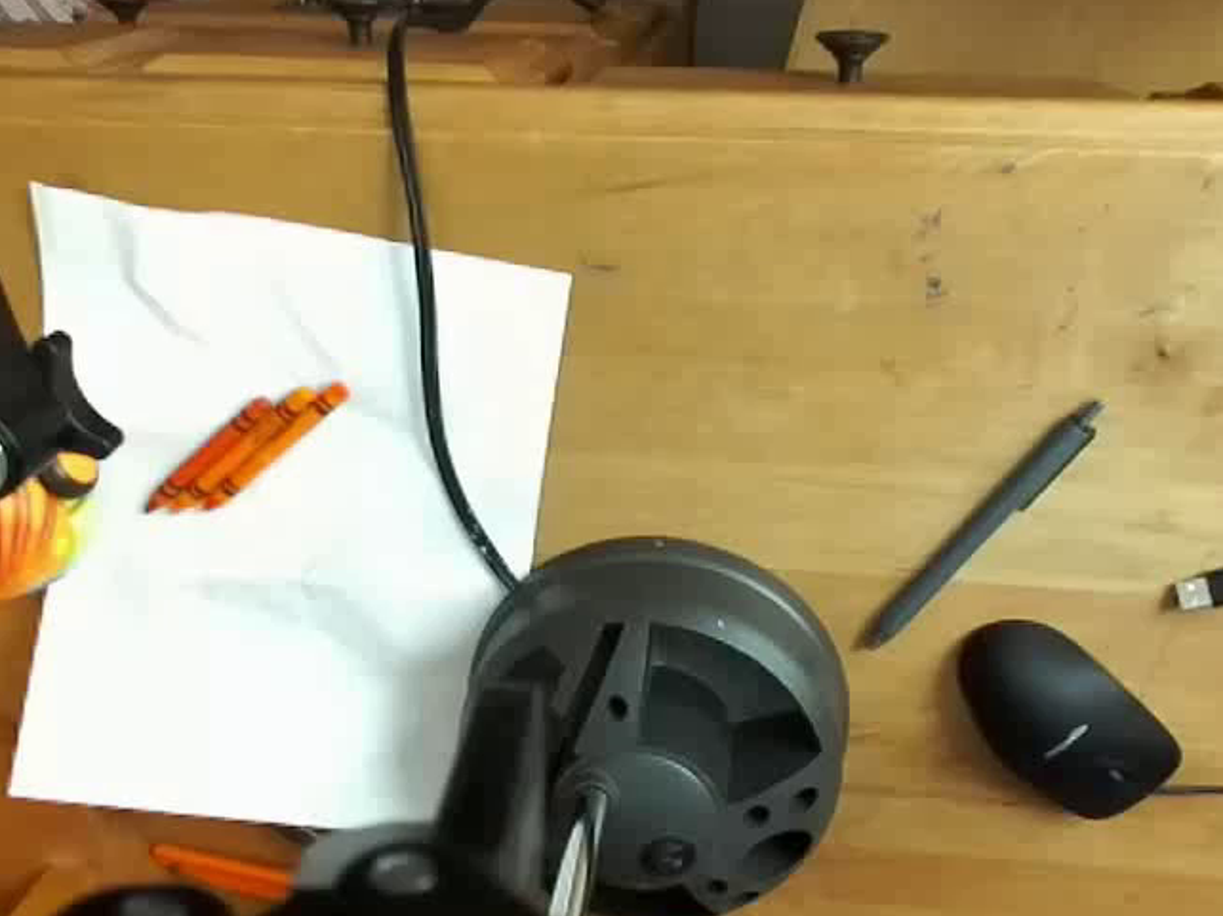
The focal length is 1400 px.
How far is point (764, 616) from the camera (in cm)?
56.3
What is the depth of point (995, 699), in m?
0.591
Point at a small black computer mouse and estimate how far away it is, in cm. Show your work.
Pixel: (1071, 730)
Edges: (970, 637), (1141, 797)
Apparent size = √((1141 - 970)² + (797 - 637)²) = 234 px
Actual size ≈ 10.0 cm
Distance from the camera = focal length × actual size / apparent size = 1400 × 10.0 / 234 = 59.8 cm
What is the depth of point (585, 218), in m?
0.536
